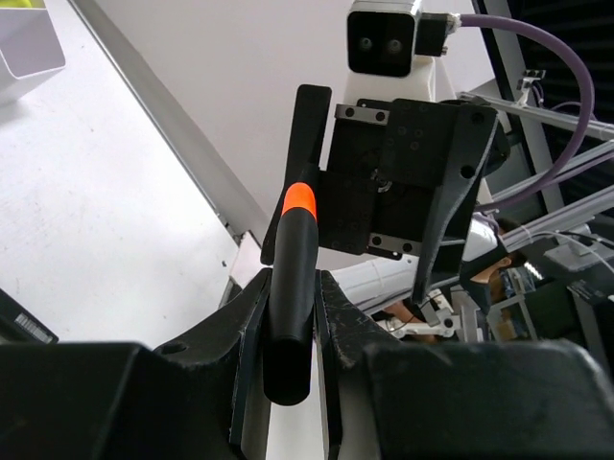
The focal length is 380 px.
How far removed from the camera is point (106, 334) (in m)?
0.372

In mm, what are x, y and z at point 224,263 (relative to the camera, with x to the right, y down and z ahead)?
(-155, 50, 685)

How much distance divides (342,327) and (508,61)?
4402 millimetres

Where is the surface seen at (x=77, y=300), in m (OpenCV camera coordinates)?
(-0.224, 0.063, 0.358)

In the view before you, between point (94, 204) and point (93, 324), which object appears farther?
point (94, 204)

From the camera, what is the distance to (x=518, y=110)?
1.420 metres

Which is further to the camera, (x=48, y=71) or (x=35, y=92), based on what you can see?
(x=35, y=92)

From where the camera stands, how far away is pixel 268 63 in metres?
0.735

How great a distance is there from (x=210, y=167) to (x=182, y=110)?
0.123 meters

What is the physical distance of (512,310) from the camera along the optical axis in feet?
13.891

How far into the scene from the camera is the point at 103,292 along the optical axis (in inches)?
15.43

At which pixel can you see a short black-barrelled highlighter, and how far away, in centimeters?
(292, 287), 10.8 centimeters

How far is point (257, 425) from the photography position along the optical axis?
0.089 m

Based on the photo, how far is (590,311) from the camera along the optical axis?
4179 mm

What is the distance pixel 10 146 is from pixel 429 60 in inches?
15.55

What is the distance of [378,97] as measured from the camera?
238mm

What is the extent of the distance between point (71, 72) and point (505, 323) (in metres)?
4.705

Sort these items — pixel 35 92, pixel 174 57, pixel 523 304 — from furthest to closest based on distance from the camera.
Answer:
1. pixel 523 304
2. pixel 174 57
3. pixel 35 92
